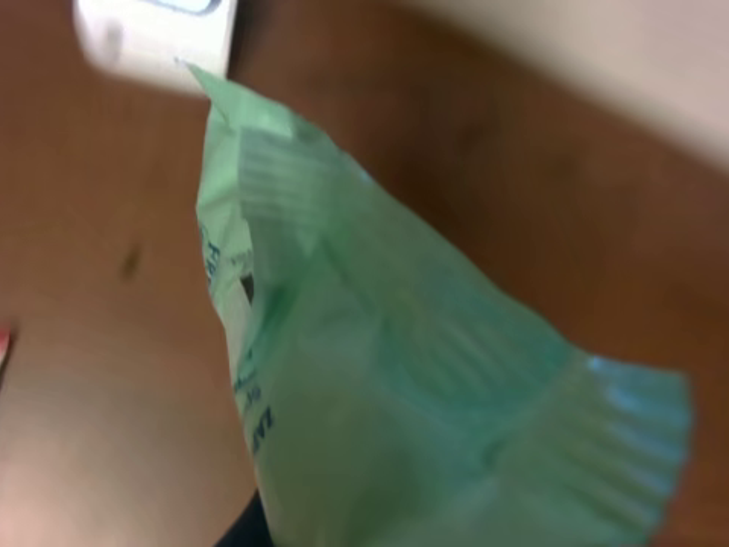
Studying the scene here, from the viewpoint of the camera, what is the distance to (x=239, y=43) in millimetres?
350

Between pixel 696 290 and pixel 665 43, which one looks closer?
pixel 665 43

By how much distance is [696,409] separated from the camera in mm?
451

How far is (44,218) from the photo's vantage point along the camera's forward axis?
311mm

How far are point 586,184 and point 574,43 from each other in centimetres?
11.7

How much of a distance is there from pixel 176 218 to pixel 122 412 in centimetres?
13.5

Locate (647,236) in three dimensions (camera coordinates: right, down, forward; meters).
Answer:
(0.252, -0.033, 0.447)

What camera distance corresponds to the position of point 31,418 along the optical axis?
30.4 centimetres

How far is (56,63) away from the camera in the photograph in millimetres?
317

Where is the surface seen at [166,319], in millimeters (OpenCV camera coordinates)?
(-135, 32, 330)

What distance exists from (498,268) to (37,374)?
34.0 centimetres

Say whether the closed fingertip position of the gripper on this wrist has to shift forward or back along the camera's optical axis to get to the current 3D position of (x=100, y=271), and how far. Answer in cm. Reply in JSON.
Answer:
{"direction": "forward", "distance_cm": 22.5}

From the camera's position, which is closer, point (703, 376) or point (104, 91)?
point (104, 91)

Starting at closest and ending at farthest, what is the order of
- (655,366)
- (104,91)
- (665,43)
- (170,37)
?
(170,37)
(104,91)
(665,43)
(655,366)

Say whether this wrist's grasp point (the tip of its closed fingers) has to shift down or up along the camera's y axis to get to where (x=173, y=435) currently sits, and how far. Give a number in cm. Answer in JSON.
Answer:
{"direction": "down", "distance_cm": 7.5}

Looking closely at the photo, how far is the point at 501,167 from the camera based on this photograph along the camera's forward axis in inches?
16.03

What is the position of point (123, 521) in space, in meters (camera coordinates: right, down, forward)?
(-0.159, 0.164, 0.318)

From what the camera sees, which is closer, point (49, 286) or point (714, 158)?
point (49, 286)

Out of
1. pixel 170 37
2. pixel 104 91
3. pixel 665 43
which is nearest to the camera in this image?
pixel 170 37

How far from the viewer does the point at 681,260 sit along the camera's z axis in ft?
1.497

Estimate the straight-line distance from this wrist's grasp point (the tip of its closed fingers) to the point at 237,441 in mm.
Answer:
273

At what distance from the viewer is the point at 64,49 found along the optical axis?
319 millimetres

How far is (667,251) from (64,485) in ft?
1.683

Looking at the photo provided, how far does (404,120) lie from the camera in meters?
0.384

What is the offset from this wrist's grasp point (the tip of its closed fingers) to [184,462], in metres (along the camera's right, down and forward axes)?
(-0.119, 0.094, 0.235)

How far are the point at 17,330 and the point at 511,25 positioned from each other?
428 mm

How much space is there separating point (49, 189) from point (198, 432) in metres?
0.189
